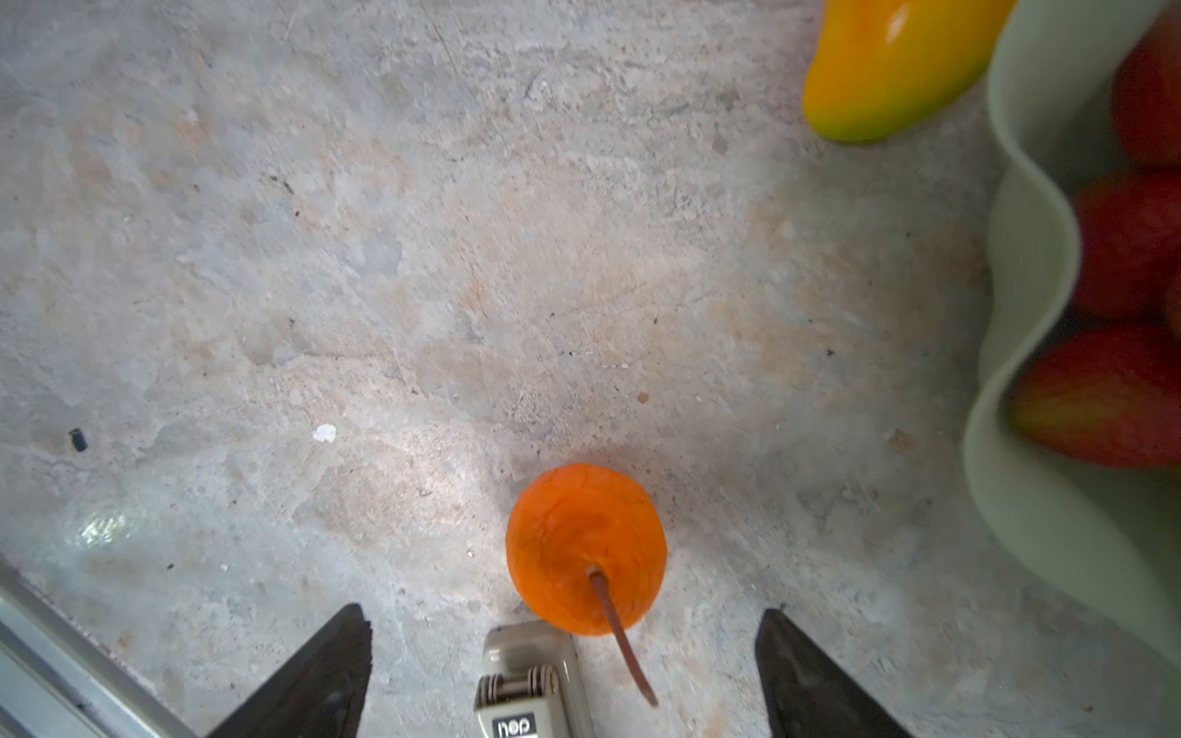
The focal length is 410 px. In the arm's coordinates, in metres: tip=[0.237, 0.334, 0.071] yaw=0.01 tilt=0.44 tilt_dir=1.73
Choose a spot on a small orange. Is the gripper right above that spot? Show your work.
Small orange: at (585, 543)
Going straight down, the gripper lands at: (586, 570)
Error right in the image ~ -0.001 m
Error up in the image ~ 0.007 m
Image right, in the arm's axes = (cos(yaw), sin(yaw)) = (cos(0.01), sin(0.01)) = (1.000, 0.010)
Image up, in the arm's axes = (-sin(yaw), cos(yaw)) = (-0.010, 1.000)
Move = error right * image right + error up * image up = -0.001 * (1.000, 0.010) + 0.007 * (-0.010, 1.000) = (-0.001, 0.007) m
Goal = tip + move = (0.237, 0.334) + (-0.001, 0.007) = (0.236, 0.341) m
Distance to move = sqrt((-0.001)**2 + 0.007**2) = 0.007 m
Lined up (within 0.02 m)? 0.007 < 0.02, so yes
